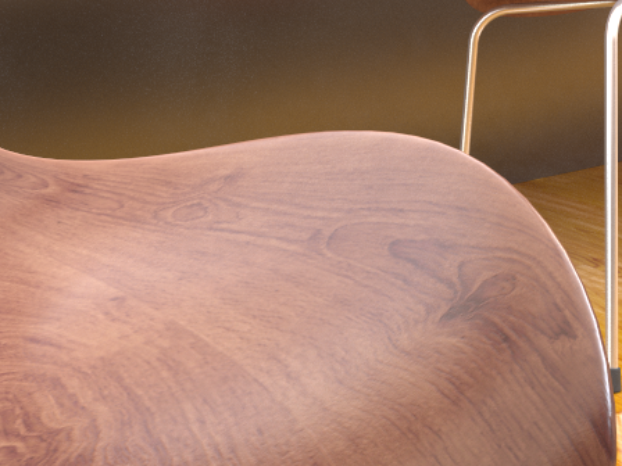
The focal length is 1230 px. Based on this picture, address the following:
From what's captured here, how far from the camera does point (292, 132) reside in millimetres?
2016

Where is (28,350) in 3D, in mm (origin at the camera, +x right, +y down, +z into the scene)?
(-68, 28, 295)

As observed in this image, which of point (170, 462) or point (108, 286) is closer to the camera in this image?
point (170, 462)

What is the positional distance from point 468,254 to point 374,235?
0.05 m

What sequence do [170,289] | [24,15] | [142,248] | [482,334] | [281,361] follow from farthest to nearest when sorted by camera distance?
1. [24,15]
2. [142,248]
3. [170,289]
4. [281,361]
5. [482,334]

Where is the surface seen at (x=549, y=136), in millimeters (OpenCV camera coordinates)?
(420, -171, 2172)

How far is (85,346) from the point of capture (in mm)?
287

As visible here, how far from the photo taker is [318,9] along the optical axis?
2.00 metres

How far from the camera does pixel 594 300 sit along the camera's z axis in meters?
1.47

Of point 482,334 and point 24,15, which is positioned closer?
point 482,334

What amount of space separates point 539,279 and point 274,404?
0.05 meters

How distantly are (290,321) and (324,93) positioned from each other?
179 cm

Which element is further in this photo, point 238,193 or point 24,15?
point 24,15

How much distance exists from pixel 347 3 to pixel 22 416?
181 cm

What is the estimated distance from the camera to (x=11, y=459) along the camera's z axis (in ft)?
0.73

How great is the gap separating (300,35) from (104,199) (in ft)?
5.36

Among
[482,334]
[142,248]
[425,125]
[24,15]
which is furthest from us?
[425,125]

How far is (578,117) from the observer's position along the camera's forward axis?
218 cm

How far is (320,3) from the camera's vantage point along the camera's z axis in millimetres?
1994

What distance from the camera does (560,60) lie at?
215 centimetres

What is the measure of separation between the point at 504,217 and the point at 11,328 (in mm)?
142

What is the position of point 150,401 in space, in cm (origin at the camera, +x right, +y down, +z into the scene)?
(-3, 3, 24)

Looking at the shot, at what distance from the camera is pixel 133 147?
1937 millimetres
